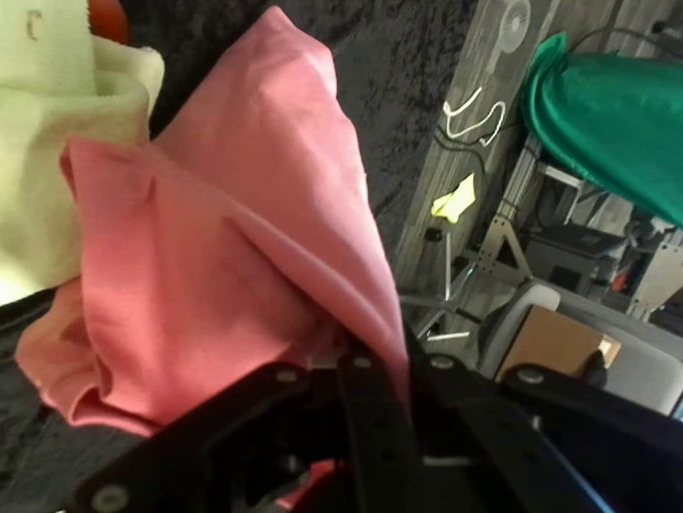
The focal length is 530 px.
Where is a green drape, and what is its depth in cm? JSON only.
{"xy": [643, 131], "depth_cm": 230.8}
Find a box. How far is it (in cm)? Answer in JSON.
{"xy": [557, 346], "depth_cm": 191.6}
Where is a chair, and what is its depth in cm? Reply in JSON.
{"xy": [651, 358], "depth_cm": 173.9}
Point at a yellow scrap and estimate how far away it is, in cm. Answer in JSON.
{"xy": [456, 201], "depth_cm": 269.1}
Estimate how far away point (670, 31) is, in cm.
355.7
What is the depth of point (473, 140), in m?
2.598
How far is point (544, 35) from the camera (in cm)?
265.5
